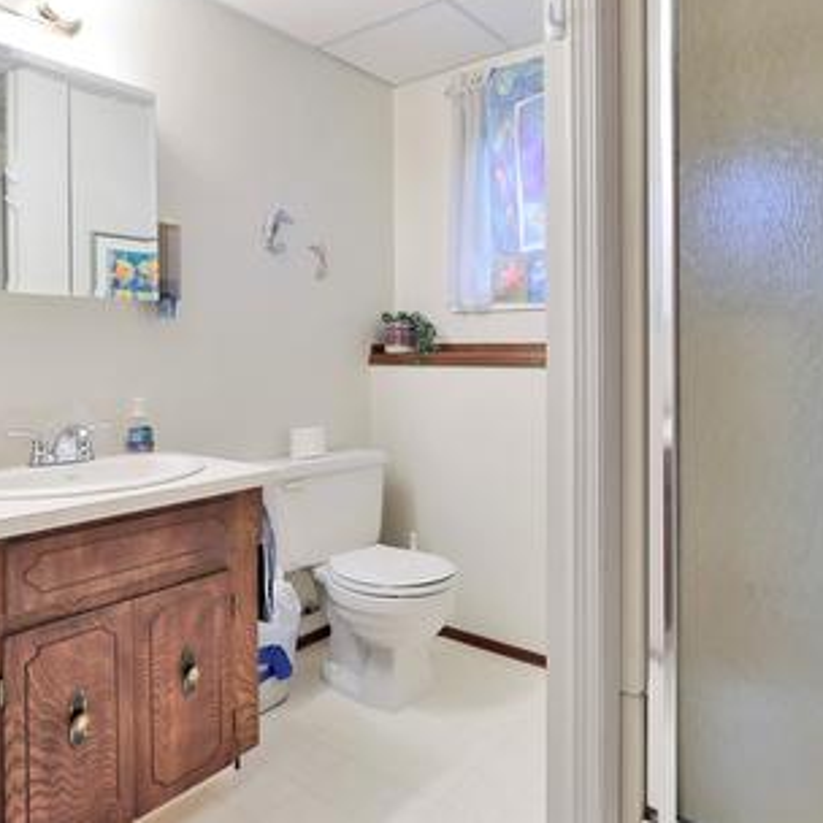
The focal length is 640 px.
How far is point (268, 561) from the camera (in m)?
1.745
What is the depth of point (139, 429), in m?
1.859
